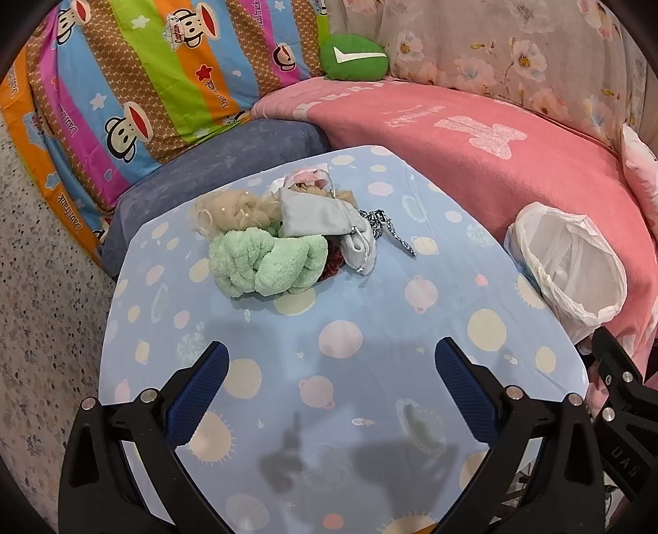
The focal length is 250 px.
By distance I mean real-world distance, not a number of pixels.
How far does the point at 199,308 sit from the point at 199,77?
2.970ft

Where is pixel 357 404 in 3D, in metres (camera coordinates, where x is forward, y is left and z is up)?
(0.221, -0.028, -0.136)

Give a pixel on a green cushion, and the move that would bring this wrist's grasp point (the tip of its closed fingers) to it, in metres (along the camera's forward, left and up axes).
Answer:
(354, 58), offset (0.812, -0.123, 1.077)

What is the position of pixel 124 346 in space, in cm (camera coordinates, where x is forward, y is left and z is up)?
(29.0, 32.8, -12.8)

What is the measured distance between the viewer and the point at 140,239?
476mm

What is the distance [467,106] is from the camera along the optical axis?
65.9cm

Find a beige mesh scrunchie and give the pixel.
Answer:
[225,214]

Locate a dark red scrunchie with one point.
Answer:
[333, 259]

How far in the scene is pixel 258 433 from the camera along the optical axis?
0.693 feet

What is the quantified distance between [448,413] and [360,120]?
69.7 centimetres

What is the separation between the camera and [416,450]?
0.182 meters

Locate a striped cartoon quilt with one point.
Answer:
(135, 82)

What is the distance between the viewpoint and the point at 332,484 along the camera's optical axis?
17.1 centimetres

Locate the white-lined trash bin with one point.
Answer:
(572, 263)

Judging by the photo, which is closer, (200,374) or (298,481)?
(200,374)

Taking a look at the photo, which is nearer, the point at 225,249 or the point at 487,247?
the point at 225,249

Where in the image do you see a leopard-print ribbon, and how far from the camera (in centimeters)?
(387,228), 36.9 centimeters

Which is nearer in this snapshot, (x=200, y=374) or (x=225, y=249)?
(x=200, y=374)

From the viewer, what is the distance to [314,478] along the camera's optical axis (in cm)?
17.7

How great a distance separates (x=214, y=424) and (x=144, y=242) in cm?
44.5

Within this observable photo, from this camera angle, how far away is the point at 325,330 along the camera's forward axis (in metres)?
0.280

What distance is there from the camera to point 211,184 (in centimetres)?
61.8

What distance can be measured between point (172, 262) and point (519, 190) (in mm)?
682
